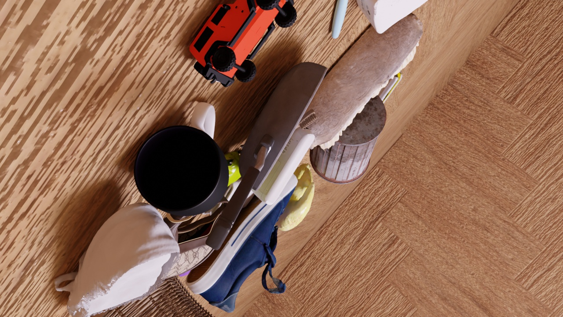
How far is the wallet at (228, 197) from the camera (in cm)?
69.1
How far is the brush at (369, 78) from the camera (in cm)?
66.4
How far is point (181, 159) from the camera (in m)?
0.38
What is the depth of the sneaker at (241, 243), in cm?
73.6
